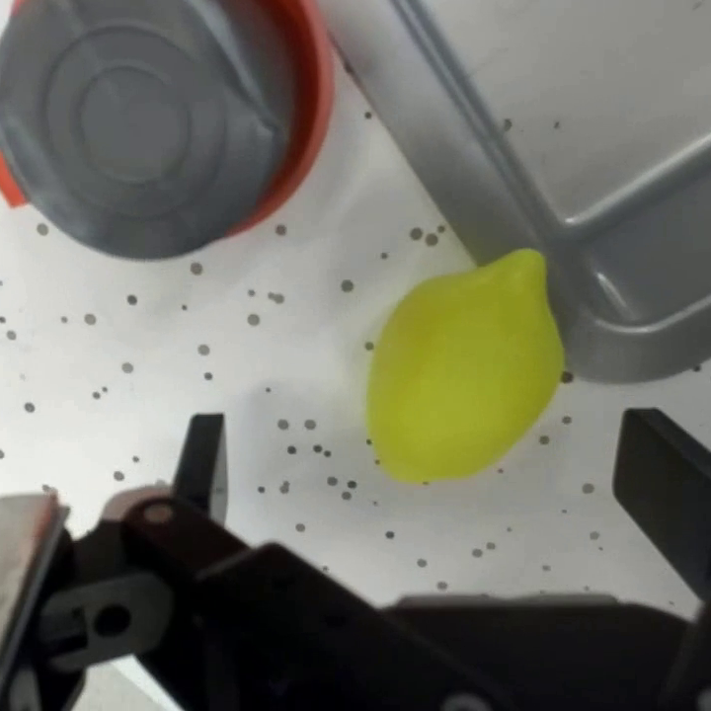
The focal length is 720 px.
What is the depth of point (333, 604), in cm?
8.6
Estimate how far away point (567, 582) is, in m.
0.209
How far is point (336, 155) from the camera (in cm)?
17.0
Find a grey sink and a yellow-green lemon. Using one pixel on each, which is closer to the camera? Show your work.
Grey sink: pixel (699, 247), depth ≈ 17.2 cm
Yellow-green lemon: pixel (467, 370), depth ≈ 15.0 cm
Depths: 15.0 < 17.2
Closer to the camera: yellow-green lemon
